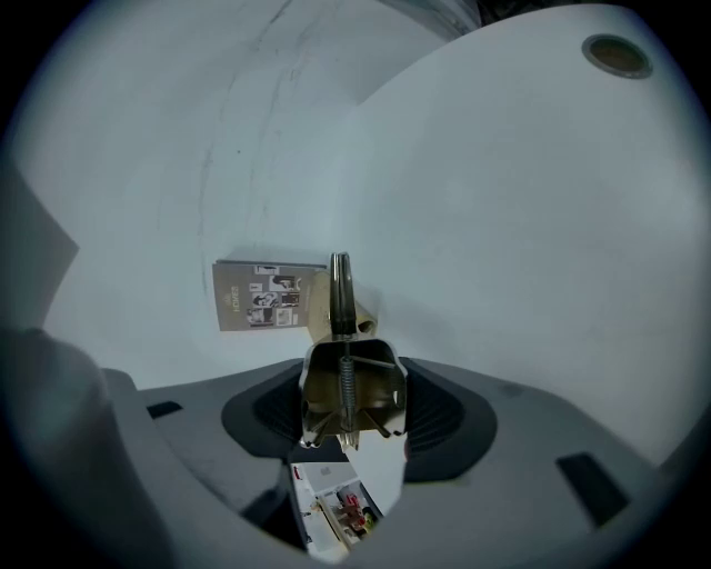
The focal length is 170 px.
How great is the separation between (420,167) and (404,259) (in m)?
0.127

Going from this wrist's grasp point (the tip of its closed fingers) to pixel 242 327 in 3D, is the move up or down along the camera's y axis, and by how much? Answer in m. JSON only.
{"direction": "down", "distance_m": 0.064}

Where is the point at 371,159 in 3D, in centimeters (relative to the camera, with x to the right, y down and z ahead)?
(2.7, -22.6, 27.3)

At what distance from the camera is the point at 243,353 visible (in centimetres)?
42.7

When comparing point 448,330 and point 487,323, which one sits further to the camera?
point 448,330

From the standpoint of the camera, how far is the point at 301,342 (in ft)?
1.672

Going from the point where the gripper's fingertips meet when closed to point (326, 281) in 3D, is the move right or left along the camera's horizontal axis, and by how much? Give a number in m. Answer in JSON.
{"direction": "left", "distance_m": 0.060}

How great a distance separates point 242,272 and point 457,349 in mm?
401

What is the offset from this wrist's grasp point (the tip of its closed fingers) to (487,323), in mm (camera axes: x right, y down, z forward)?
(131, -12, 27)

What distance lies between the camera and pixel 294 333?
0.485 meters

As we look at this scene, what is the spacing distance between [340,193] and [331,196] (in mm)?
24

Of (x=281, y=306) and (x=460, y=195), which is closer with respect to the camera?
(x=460, y=195)

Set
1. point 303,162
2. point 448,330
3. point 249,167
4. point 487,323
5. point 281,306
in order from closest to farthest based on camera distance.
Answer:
1. point 487,323
2. point 448,330
3. point 249,167
4. point 303,162
5. point 281,306

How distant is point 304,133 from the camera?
11.70 inches

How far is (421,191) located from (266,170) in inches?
12.64

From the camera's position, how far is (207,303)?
33.4 centimetres

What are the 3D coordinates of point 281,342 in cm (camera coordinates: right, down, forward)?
(-23.3, 19.3, 47.5)

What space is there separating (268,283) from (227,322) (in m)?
0.146

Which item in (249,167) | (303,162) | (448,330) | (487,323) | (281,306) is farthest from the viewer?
(281,306)

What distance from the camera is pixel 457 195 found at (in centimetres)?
15.5

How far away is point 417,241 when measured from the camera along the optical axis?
0.201m

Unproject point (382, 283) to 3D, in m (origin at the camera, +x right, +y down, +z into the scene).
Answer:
(0.039, 0.005, 0.255)

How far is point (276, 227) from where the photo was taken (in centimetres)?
35.4

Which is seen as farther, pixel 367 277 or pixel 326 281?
pixel 326 281

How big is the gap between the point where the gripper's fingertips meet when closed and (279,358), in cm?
50.2

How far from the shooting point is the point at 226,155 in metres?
0.244

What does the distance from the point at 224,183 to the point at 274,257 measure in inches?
7.83
